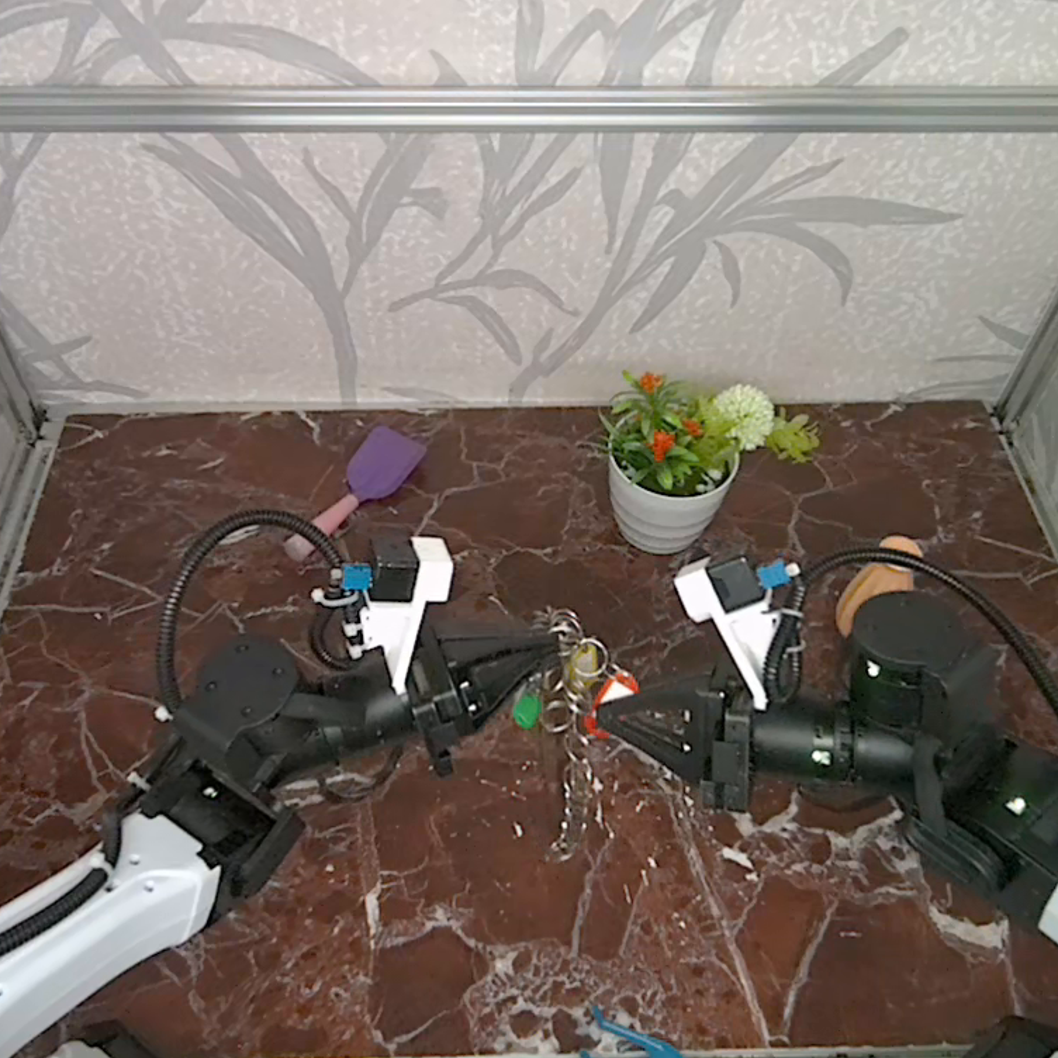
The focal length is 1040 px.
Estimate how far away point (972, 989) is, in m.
0.83
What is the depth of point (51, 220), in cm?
106.9
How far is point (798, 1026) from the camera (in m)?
0.81
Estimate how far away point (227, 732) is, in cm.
55.9
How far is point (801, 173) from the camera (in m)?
1.04
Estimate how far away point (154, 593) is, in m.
1.07
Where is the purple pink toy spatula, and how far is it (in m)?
(383, 460), 1.175 m
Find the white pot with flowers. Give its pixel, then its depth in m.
(671, 460), 0.992 m
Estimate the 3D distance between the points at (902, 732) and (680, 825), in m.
0.38
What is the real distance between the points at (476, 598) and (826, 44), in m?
0.62
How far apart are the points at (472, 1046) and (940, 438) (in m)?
0.85
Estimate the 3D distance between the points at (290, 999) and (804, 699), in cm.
48.6
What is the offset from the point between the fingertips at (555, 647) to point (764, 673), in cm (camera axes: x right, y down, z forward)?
11.7, 0.5, -6.7
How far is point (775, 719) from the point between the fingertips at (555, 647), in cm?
14.3
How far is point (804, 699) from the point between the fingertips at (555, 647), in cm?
15.6
